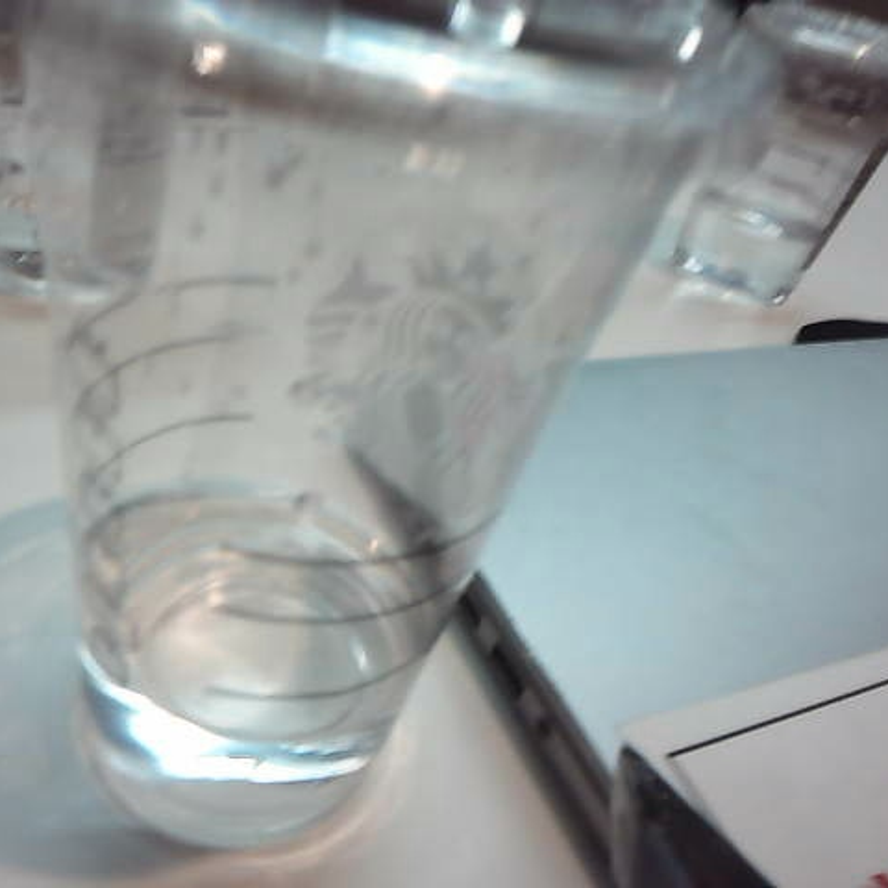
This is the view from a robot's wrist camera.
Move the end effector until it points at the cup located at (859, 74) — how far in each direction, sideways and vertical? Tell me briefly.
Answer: Roughly 8.7 in to the right and 1.7 in up.
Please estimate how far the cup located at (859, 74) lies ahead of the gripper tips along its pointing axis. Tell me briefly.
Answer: Around 13.2 in to go.
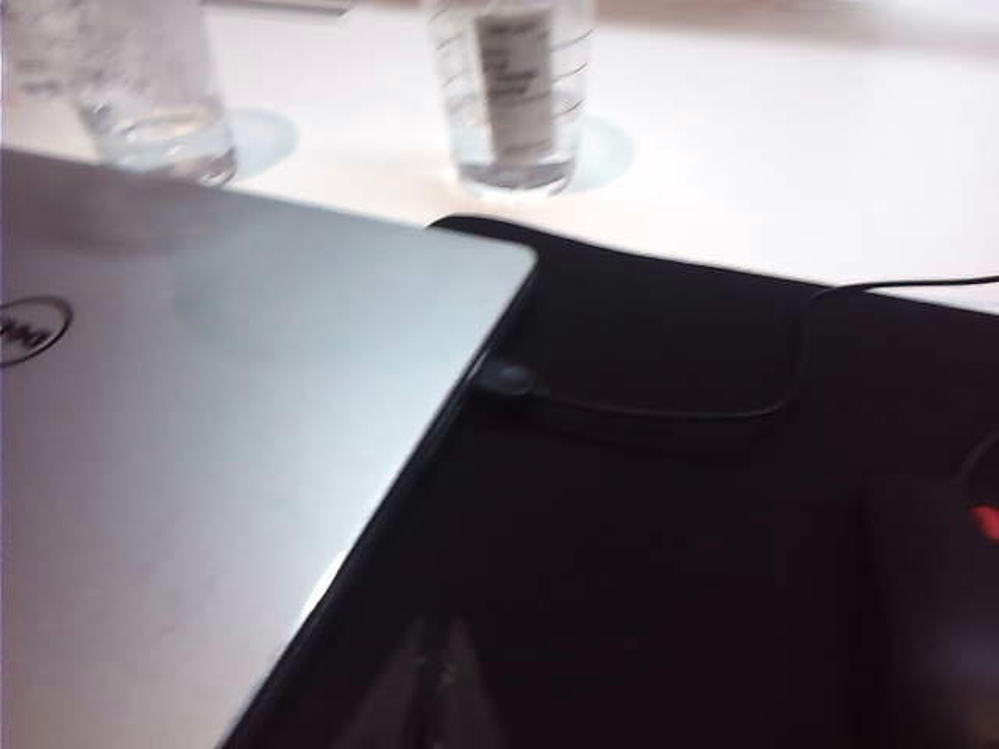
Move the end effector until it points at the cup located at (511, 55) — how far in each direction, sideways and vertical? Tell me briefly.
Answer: Roughly 0.2 in to the right and 1.5 in up.
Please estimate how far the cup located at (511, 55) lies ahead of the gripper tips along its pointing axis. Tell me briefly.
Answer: Around 10.5 in to go.
